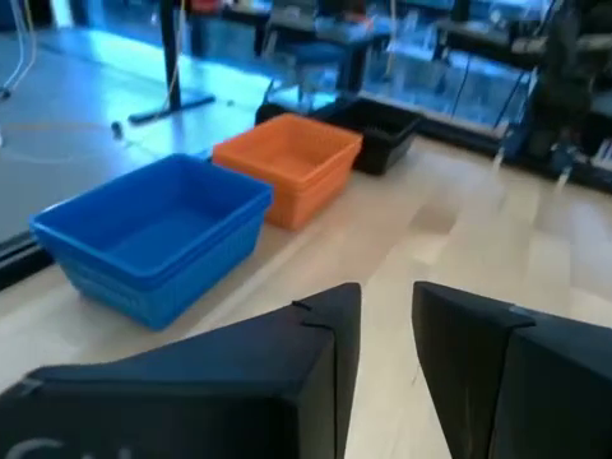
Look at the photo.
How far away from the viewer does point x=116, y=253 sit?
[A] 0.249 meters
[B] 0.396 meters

B

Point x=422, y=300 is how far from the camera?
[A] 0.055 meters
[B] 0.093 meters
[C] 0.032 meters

B

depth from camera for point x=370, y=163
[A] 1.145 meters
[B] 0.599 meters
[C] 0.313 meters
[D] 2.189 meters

B

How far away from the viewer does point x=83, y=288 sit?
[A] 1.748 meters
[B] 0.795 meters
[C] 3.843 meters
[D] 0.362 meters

D

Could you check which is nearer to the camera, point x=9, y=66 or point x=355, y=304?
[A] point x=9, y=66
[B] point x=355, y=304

B

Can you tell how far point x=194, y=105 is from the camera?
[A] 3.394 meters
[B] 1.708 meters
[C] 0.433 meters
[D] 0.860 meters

A

